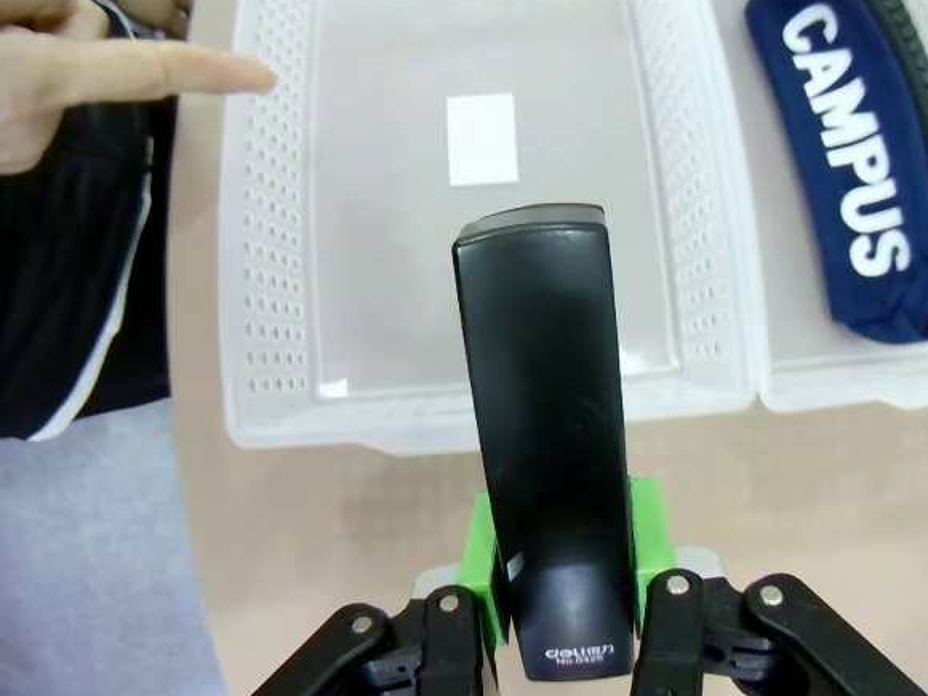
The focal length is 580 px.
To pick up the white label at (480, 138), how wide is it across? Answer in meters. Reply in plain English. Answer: The white label at (480, 138) is roughly 0.036 meters across.
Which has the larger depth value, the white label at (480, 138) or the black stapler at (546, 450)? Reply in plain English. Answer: Between the white label at (480, 138) and the black stapler at (546, 450), the one lying at greater depth is the white label.
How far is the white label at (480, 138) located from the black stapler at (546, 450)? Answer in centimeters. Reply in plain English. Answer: The vector from the white label at (480, 138) to the black stapler at (546, 450) has a length of 23.0 centimeters.
